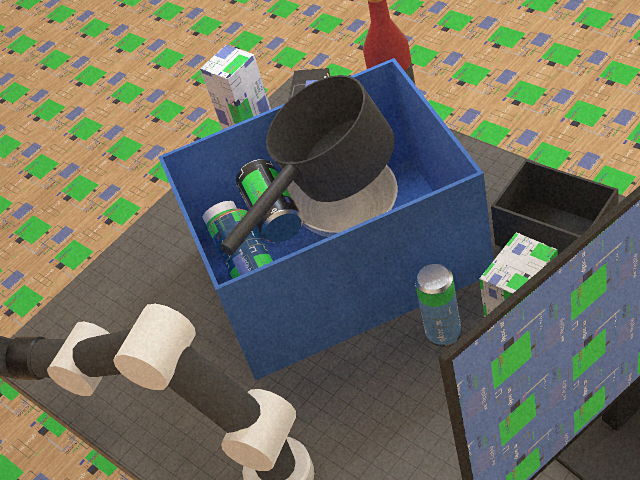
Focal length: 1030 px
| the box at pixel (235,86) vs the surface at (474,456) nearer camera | The surface at (474,456) |
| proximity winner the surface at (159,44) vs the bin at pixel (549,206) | The bin at pixel (549,206) |
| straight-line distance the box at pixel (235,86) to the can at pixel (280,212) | 1.1 feet |
